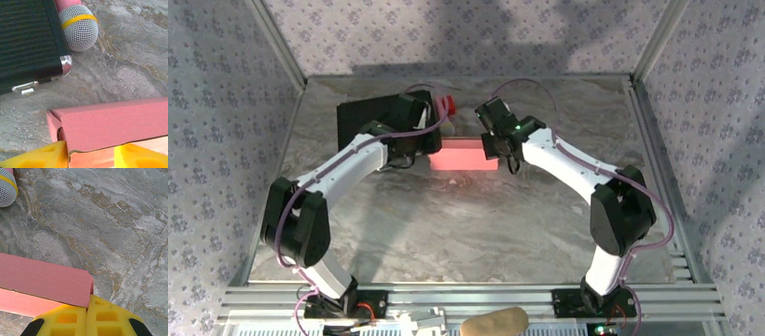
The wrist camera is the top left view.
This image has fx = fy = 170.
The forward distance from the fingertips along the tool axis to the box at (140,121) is 0.020 metres.
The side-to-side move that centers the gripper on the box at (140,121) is 0.033 metres to the right.
